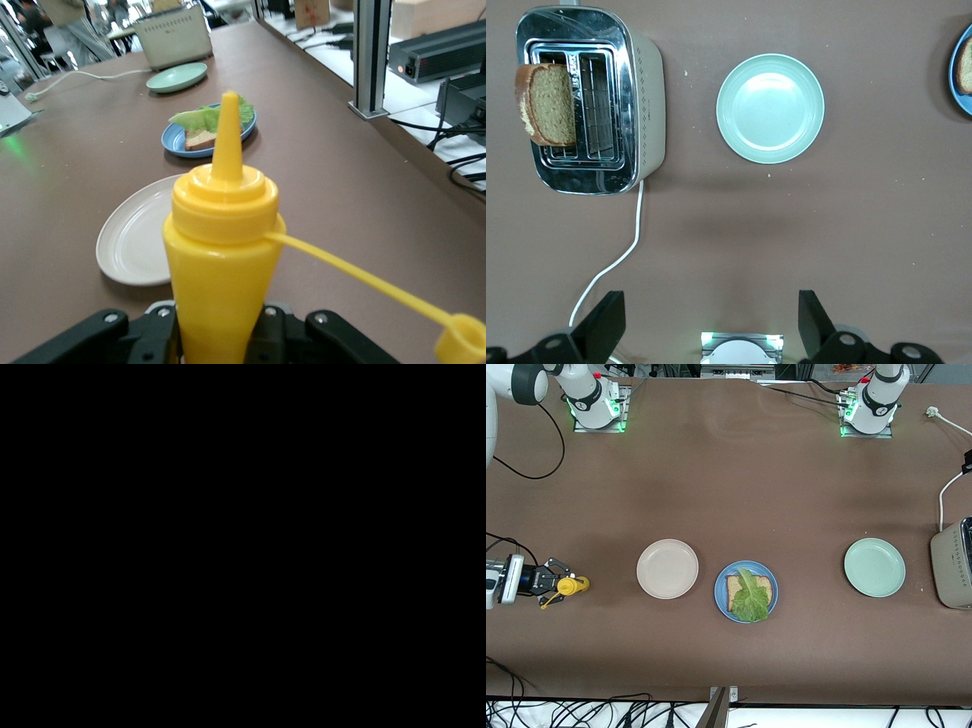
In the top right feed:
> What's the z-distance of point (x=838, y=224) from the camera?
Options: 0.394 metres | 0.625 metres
0.625 metres
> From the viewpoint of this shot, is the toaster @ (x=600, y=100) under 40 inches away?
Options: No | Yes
Yes
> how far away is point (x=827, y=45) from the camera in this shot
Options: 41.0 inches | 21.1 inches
21.1 inches
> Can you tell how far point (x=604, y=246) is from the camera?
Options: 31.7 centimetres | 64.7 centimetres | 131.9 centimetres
64.7 centimetres
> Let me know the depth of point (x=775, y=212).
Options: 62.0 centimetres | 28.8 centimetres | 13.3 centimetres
62.0 centimetres
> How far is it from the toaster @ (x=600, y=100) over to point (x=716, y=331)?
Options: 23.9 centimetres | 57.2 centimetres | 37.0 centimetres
57.2 centimetres
